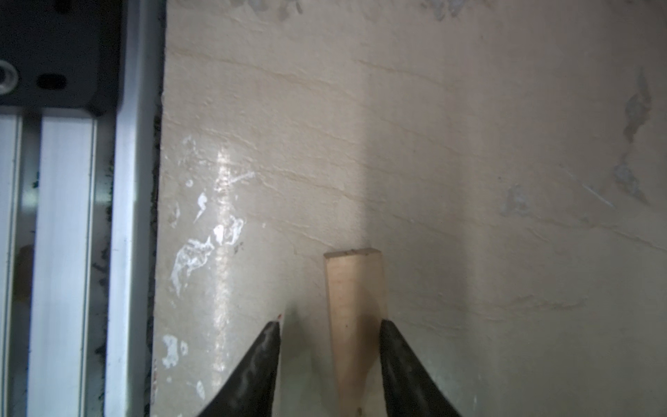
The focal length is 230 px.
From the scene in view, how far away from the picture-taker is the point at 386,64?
120 mm

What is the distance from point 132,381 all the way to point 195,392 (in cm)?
2.7

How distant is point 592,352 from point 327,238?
152mm

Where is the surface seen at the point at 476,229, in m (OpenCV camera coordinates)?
(0.075, 0.011, 0.120)

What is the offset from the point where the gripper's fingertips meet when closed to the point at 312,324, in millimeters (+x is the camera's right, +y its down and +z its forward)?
(-7, 2, 15)

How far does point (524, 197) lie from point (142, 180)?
189mm

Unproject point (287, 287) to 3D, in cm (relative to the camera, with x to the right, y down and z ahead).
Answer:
(-2.0, 3.6, 10.9)

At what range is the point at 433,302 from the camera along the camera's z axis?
0.116 metres

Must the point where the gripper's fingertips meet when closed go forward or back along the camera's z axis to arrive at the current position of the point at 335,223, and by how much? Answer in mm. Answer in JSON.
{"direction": "forward", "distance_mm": 18}

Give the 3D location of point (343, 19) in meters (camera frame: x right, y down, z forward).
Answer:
(0.007, -0.088, 0.119)

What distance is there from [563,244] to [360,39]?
147 millimetres

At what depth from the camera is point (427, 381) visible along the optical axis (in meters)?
0.065

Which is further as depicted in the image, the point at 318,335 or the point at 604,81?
the point at 604,81

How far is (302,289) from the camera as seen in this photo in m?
0.110

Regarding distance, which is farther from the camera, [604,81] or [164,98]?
[604,81]

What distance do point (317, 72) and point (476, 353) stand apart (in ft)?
0.500

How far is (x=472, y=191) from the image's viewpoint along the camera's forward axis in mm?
121

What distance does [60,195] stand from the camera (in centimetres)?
10.3

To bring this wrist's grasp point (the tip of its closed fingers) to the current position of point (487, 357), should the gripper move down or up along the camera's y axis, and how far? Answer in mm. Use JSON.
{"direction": "down", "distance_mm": 21}

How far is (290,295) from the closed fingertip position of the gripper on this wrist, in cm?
2.5

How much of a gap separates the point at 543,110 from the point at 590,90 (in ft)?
0.107

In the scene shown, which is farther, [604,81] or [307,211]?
[604,81]

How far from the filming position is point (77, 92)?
97 millimetres

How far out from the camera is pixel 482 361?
117 millimetres

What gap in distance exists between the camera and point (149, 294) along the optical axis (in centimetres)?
10.4
